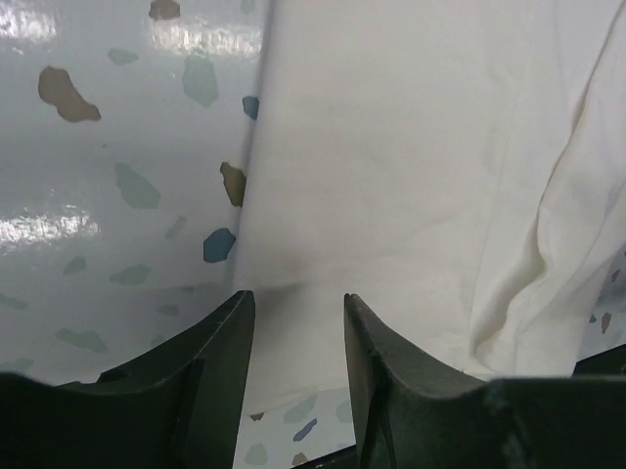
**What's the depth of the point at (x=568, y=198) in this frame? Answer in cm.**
Approx. 24.1 cm

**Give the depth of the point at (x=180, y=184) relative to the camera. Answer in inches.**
Approx. 5.6 in

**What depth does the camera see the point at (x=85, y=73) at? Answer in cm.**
Approx. 12.1 cm

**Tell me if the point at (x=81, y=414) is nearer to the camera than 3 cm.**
No

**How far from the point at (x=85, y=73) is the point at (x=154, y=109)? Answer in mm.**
Approx. 22 mm

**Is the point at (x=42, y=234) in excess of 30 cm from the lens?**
No

